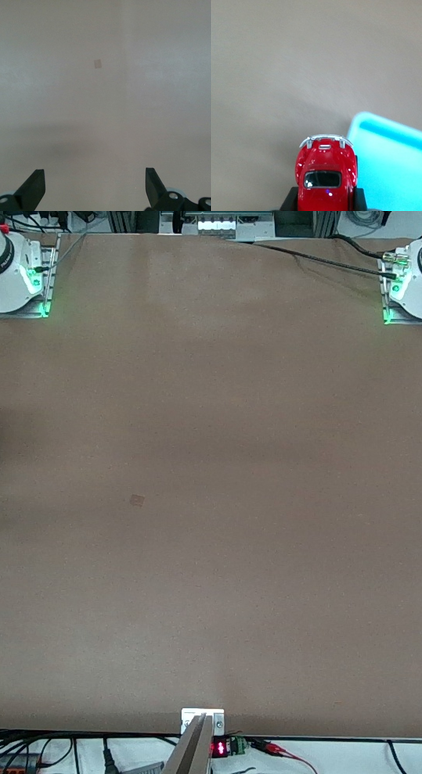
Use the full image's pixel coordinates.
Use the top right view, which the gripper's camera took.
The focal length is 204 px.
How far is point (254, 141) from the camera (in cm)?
30.8
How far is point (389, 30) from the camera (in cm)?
31.1
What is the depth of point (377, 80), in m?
0.311
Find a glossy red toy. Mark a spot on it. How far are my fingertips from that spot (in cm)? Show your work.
Where the fingertips would meet: at (328, 200), depth ≈ 16.4 cm
Glossy red toy: at (325, 196), depth ≈ 13.0 cm
Ahead = object depth - fingertip depth = 13.0 - 16.4 = -3.4 cm
Right of the fingertips ≈ 0.1 cm
Down from the fingertips ≈ -1.5 cm
Straight-line distance = √(ahead² + right² + down²) = √((-3.4)² + 0.1² + (-1.5)²) = 3.7 cm
